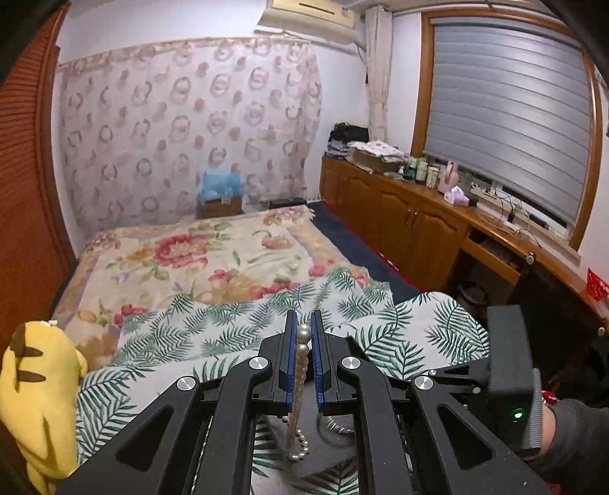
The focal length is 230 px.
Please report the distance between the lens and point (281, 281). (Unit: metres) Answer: 0.857
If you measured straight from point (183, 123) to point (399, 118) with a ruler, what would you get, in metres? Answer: 1.801
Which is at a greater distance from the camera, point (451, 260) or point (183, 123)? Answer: point (183, 123)
